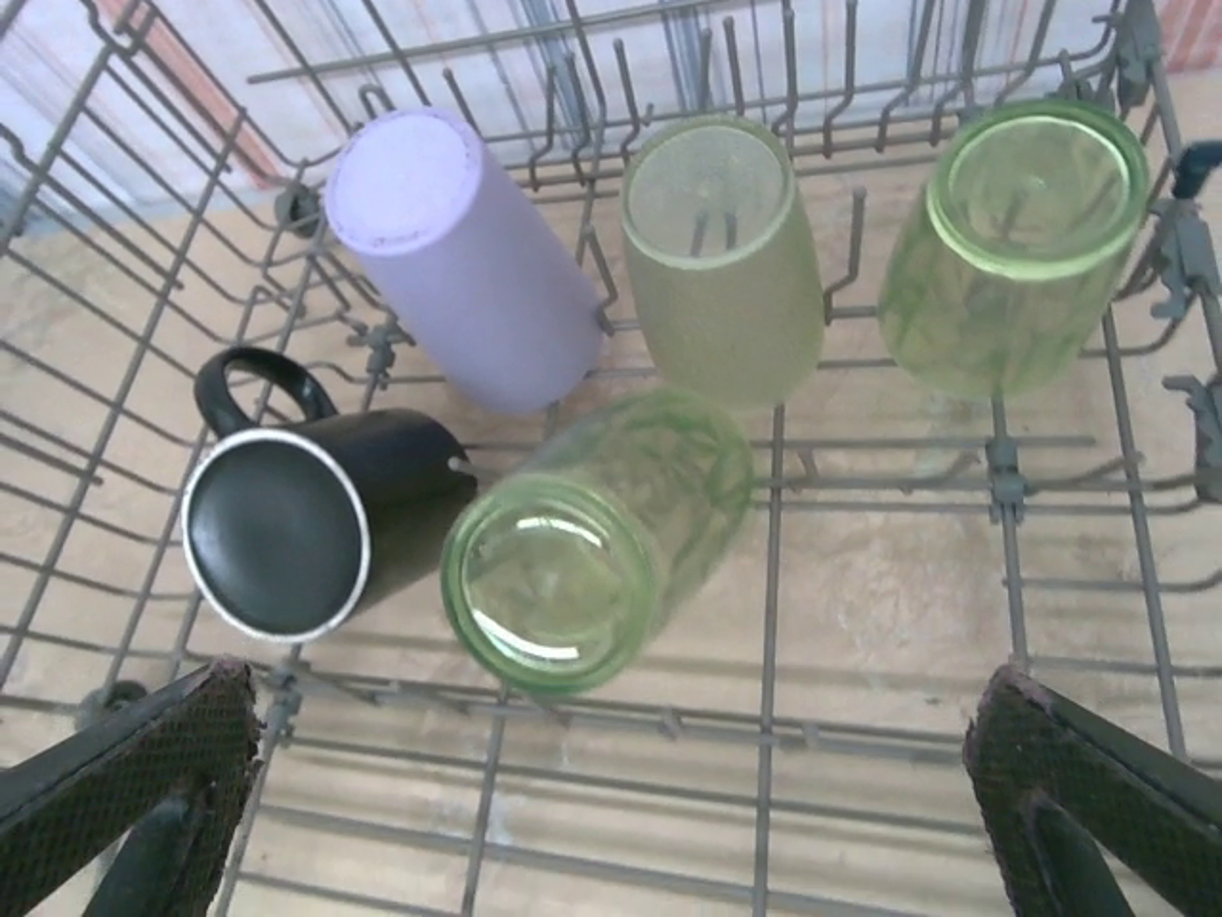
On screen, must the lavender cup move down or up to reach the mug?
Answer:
Down.
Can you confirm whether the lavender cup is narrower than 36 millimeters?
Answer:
No.
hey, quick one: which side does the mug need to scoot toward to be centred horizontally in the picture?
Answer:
Right.
